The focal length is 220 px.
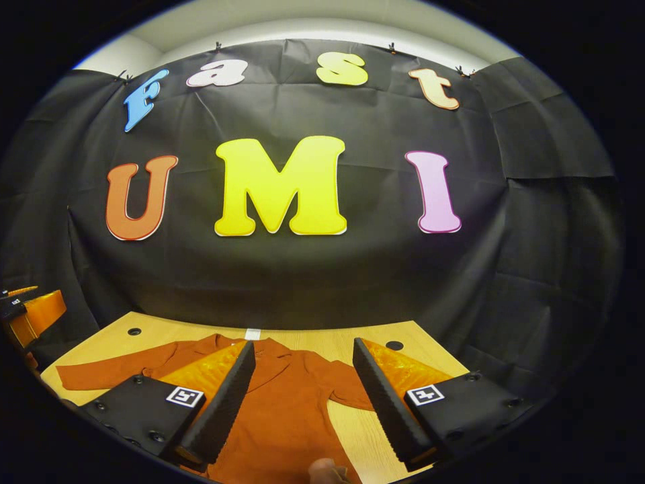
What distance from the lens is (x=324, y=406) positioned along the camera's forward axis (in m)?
0.303

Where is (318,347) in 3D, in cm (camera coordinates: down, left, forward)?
(34.2, 0.7, 54.6)

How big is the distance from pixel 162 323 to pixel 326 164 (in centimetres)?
80.0

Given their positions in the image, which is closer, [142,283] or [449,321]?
[142,283]

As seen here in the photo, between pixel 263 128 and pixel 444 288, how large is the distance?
2.783 feet

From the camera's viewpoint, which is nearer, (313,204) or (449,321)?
(313,204)

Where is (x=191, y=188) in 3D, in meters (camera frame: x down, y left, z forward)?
(-0.182, 0.378, 0.528)

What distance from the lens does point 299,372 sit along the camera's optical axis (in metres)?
0.408

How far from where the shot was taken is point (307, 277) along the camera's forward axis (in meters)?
0.599

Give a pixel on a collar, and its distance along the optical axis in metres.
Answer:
[271,353], 0.490 metres

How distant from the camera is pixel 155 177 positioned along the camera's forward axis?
0.501 m

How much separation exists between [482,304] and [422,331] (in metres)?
0.337

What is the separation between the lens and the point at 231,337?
552mm

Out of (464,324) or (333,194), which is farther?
(464,324)

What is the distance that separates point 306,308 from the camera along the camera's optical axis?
0.633 meters

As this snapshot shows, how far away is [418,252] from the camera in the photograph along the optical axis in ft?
2.060

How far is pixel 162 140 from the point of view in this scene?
49.4 centimetres

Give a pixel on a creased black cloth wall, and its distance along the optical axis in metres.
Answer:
(304, 281), 0.603 metres

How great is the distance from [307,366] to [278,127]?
73.6 centimetres
